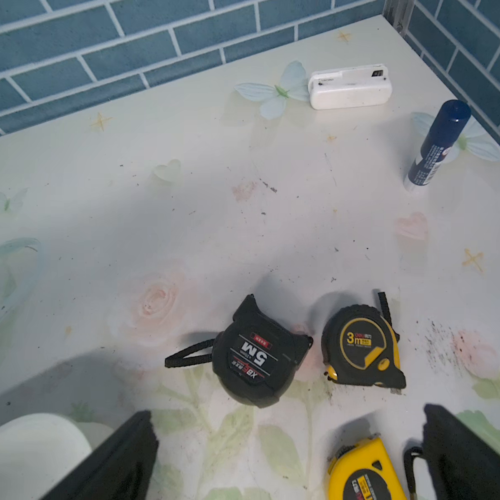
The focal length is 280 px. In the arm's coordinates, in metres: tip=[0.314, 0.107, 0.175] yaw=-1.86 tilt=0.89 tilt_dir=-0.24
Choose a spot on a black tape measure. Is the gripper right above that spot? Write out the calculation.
Black tape measure: at (359, 337)
Going straight down, the gripper lands at: (295, 405)
Gap right in the picture ~ 0.054 m
Gap up in the picture ~ 0.049 m
Picture right, in the arm's axes = (cos(yaw), sin(yaw)) = (cos(-1.86), sin(-1.86)) = (-0.285, -0.958)
Picture up, in the arm's axes = (-sin(yaw), cos(yaw)) = (0.958, -0.285)
Move = gap right * picture right + gap up * picture up = 0.054 * (-0.285, -0.958) + 0.049 * (0.958, -0.285) = (0.032, -0.066) m
Goal = tip + move = (0.314, 0.107) + (0.032, -0.066) = (0.346, 0.041) m
Distance to move = sqrt(0.032**2 + (-0.066)**2) = 0.073 m
Lined up (within 0.02 m)? 0.073 >= 0.02, so no
